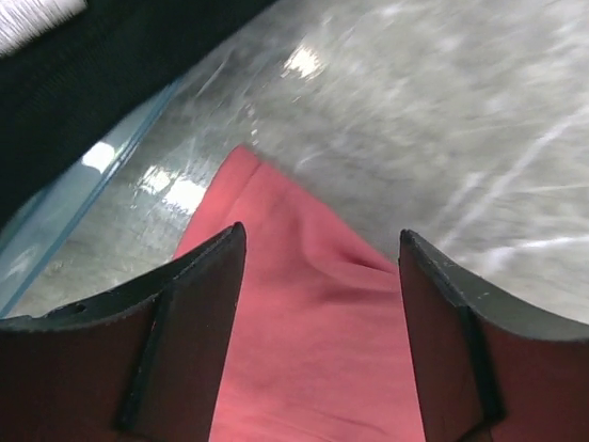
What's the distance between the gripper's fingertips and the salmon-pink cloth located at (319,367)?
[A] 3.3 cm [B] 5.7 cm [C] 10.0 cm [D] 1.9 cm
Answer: [C] 10.0 cm
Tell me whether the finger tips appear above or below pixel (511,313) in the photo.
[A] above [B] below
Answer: [A] above
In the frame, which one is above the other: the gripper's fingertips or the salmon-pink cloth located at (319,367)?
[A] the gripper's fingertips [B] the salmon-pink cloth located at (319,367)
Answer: [A] the gripper's fingertips
